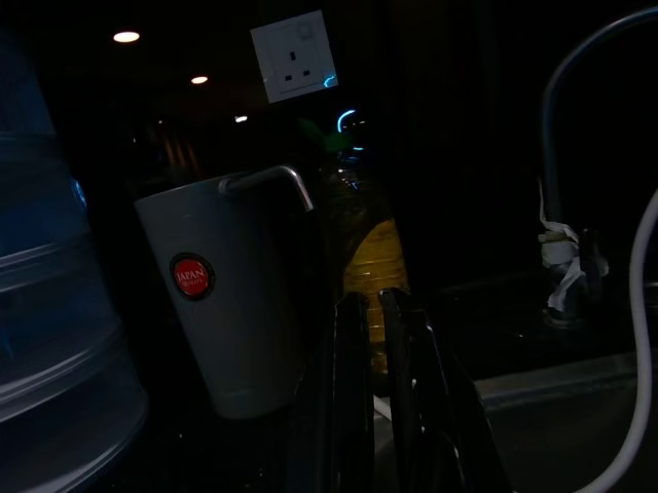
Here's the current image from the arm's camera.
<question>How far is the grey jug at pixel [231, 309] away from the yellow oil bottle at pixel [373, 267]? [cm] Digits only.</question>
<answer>15.5</answer>
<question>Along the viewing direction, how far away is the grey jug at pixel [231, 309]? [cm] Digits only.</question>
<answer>39.7</answer>
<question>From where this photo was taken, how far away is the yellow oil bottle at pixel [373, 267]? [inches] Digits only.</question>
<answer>17.8</answer>
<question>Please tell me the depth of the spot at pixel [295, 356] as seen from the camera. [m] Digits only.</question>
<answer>0.439</answer>
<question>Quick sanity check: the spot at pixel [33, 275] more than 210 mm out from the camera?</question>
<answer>Yes.</answer>
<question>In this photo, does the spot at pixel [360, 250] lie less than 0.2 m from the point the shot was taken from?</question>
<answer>No.</answer>
